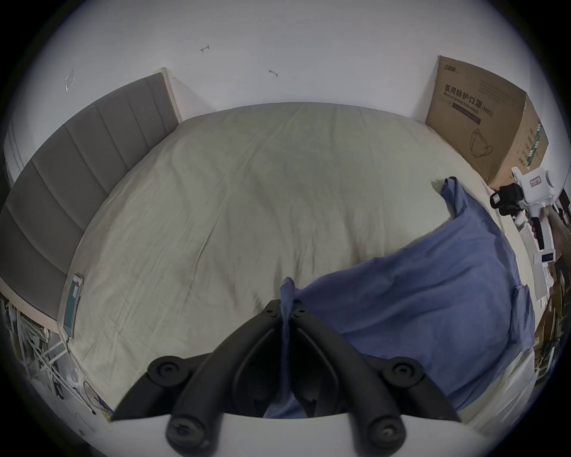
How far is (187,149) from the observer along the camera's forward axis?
0.443 meters

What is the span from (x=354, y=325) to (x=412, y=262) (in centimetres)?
11.0

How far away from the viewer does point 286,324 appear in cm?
8.7

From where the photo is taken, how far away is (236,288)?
19.2cm

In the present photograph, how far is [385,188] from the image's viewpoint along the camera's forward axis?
28.6cm

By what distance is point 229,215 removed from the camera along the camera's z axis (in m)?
0.261

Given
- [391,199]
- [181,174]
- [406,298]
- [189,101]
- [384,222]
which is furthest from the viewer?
[189,101]

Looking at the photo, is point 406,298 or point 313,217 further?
point 313,217

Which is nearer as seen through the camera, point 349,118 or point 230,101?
point 349,118

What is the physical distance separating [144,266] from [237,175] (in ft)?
0.803

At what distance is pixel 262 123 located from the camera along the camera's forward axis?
0.509 meters

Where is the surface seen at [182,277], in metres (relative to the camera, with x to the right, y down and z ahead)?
(-0.144, 0.067, 0.201)

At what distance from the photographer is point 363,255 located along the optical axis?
0.209 metres

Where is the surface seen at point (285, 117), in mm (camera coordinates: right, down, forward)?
(-2, -416, 540)

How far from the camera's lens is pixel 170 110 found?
639mm

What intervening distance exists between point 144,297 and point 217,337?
138 millimetres

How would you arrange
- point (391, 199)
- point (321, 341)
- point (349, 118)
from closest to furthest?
point (321, 341), point (391, 199), point (349, 118)

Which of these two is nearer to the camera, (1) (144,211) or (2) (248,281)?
(2) (248,281)

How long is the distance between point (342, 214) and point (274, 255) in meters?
0.123

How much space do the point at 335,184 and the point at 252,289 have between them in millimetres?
225

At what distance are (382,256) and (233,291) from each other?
198mm

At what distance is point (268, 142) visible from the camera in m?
0.408

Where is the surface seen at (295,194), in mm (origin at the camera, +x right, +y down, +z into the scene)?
(16, -58, 281)
